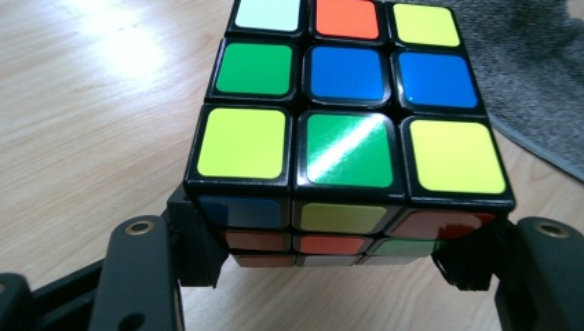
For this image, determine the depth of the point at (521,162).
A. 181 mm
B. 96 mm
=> A
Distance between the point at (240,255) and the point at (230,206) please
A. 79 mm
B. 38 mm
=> B
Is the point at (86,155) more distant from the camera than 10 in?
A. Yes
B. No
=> B
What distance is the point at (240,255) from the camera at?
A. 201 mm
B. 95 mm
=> B
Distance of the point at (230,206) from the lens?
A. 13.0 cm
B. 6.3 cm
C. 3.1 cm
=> B
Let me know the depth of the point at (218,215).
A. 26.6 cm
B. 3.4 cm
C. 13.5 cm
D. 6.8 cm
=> D
